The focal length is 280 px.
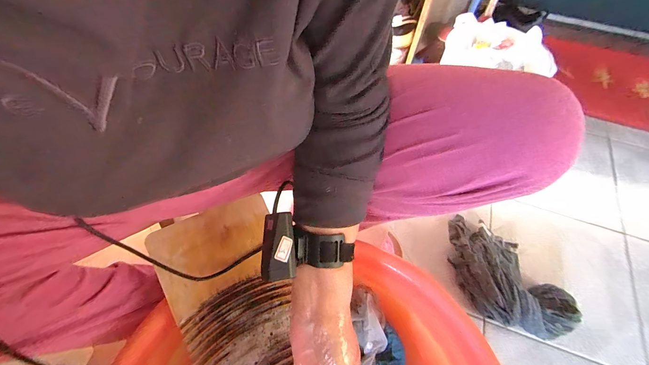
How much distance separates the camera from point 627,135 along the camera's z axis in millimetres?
874

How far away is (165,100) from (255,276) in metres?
0.295

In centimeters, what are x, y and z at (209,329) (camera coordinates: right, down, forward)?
(-16.0, 20.4, 38.6)

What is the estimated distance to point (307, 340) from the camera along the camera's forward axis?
12.05 inches

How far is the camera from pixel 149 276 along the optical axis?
0.440 meters

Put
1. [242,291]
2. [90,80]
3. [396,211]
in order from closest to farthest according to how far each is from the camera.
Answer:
[90,80]
[396,211]
[242,291]

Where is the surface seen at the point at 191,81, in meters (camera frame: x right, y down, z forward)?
(-0.087, -0.065, 0.181)

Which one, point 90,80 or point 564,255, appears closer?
point 90,80

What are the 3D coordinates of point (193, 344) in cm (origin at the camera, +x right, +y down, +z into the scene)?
(-17.9, 22.2, 38.0)

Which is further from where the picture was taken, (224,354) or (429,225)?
(429,225)

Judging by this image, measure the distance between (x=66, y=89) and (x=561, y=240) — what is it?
2.906 ft

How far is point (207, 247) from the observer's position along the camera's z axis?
1.323ft

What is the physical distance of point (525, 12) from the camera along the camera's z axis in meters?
0.928

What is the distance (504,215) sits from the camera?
73.2 cm

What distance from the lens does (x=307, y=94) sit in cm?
22.4

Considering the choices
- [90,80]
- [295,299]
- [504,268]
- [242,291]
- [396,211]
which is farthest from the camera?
[504,268]

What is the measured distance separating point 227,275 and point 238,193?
0.126m

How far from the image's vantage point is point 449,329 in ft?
1.382

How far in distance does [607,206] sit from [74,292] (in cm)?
118.9

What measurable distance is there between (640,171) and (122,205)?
3.798 ft

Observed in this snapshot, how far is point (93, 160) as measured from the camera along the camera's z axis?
0.196 meters

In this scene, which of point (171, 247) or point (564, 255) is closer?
point (171, 247)

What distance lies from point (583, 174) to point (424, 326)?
0.761 meters
